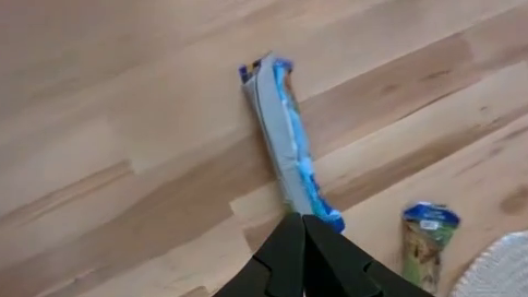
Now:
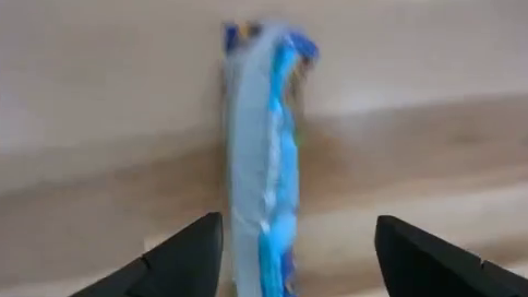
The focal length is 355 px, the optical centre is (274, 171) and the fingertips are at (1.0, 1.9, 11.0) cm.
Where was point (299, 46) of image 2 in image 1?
[283, 63]
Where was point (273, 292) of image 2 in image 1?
[313, 198]
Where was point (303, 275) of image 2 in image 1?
[327, 195]
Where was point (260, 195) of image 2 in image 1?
[288, 145]
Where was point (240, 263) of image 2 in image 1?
[290, 187]
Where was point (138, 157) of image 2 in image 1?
[211, 153]
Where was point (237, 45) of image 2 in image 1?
[248, 75]
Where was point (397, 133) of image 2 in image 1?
[350, 97]
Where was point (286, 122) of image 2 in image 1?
[289, 103]
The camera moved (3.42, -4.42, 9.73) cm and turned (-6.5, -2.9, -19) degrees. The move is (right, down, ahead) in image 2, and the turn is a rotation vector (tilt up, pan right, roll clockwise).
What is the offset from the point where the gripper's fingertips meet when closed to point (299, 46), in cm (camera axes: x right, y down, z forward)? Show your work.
In image 1: (283, 63)
Lens distortion: small
Without the rotation = (283, 63) rotated by (6.5, 2.9, 19) degrees = (345, 30)
Disparity in x = 345 − 299 = 46 px
Pixels from centre = 345 − 274 = 71 px
Depth = (focal length × move right − pixels from centre × move ahead) ÷ disparity = (355 × 3.42 − 71 × 9.73) ÷ 46 = (1214.1 − 690.83) ÷ 46 = 523.27 ÷ 46 = 11.4 cm
Right of the camera = (x − centre x) × depth ÷ focal length = (299 − 274) × 11.4 ÷ 355 = 0.8 cm
Down from the camera = (y − centre y) × depth ÷ focal length = (46 − 171) × 11.4 ÷ 355 = -4.0 cm
From the fingertips = (right, down, depth) − fingertips = (0.8, -4.0, 11.4) − (1.0, 1.9, 11.0) = (-0.2, -5.9, 0.4) cm
If I closed now, would that point be between the fingertips? no
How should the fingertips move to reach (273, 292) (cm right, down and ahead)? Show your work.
In image 1: (313, 198)
Lens distortion: small
Without the rotation = (313, 198) rotated by (6.5, 2.9, 19) degrees = (326, 173)
Disparity in y = 173 − 292 = -119 px
Pixels from centre = 173 − 171 = 2 px
Depth = (focal length × move down − pixels from centre × move ahead) ÷ disparity = (355 × (-4.42) − 2 × 9.73) ÷ (-119) = (-1569.1 − 19.46) ÷ (-119) = -1588.56 ÷ (-119) = 13.3 cm
Right of the camera = (x − centre x) × depth ÷ focal length = (273 − 274) × 13.3 ÷ 355 = 0.0 cm
Down from the camera = (y − centre y) × depth ÷ focal length = (292 − 171) × 13.3 ÷ 355 = 4.5 cm
From the fingertips = (right, down, depth) − fingertips = (0.0, 4.5, 13.3) − (1.0, 1.9, 11.0) = (-1.0, 2.6, 2.3) cm
If I closed now, would that point be between the fingertips? no
